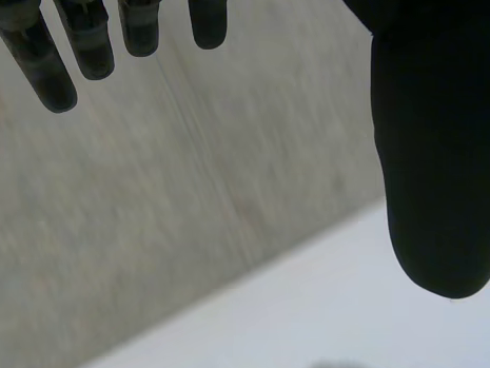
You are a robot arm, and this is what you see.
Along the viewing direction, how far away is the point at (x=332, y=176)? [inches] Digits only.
30.1
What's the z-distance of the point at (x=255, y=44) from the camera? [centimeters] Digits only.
69.8
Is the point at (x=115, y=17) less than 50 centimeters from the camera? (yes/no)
No
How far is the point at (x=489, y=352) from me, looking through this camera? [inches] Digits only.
15.9
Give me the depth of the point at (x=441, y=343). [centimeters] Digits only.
43.2
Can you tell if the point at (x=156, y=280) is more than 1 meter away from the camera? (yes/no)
No
